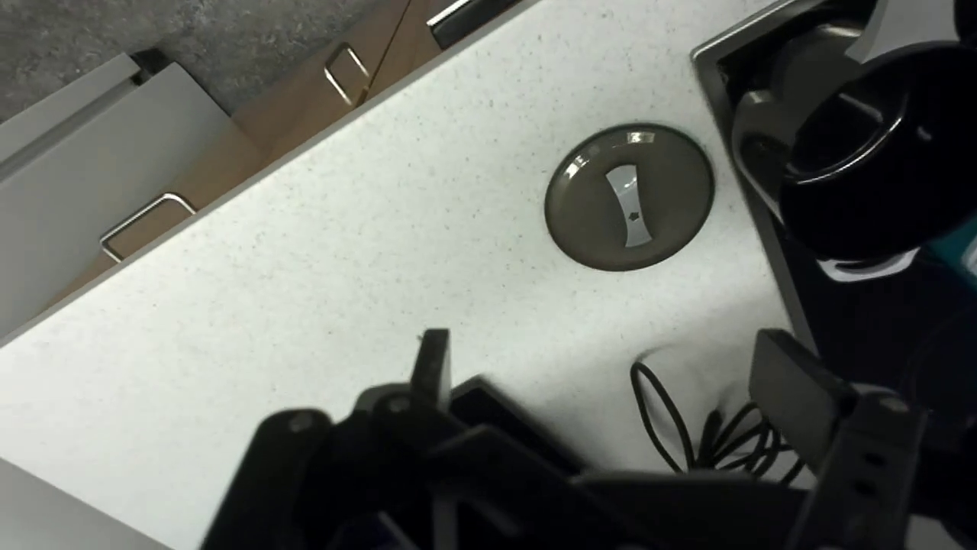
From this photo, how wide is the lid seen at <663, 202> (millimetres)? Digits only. 112
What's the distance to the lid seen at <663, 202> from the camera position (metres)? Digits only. 0.373
